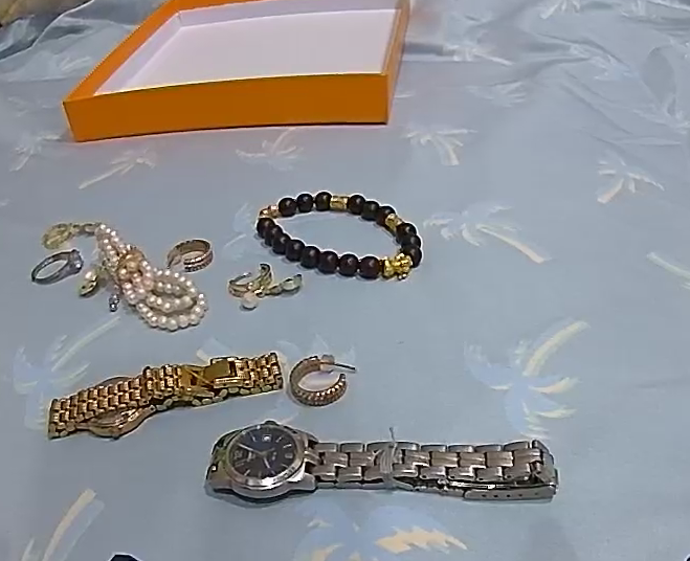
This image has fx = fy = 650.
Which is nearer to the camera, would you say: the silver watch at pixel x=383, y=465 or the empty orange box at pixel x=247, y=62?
The silver watch is the nearer one.
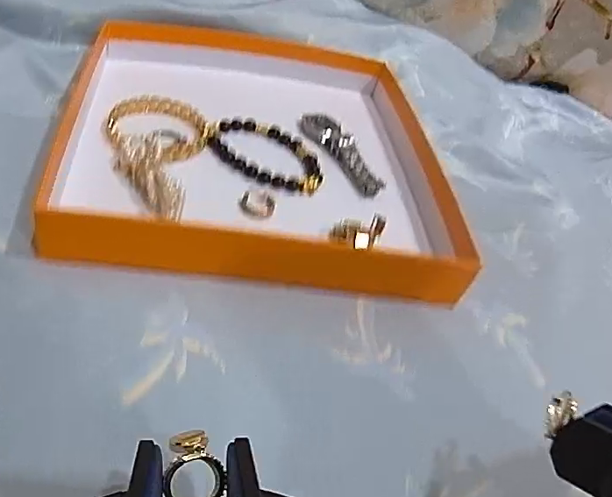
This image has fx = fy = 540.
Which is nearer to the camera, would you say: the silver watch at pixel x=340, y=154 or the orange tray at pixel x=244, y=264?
The orange tray is the nearer one.
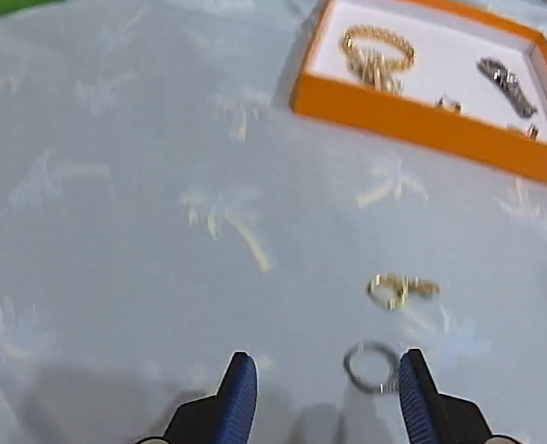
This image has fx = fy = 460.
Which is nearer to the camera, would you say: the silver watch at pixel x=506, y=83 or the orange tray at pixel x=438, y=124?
The orange tray is the nearer one.
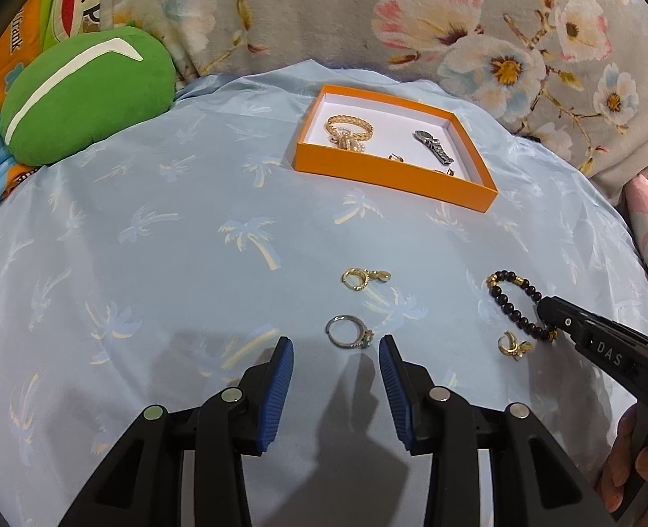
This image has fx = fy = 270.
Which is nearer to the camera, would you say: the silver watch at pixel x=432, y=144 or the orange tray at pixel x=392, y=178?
The orange tray is the nearer one.
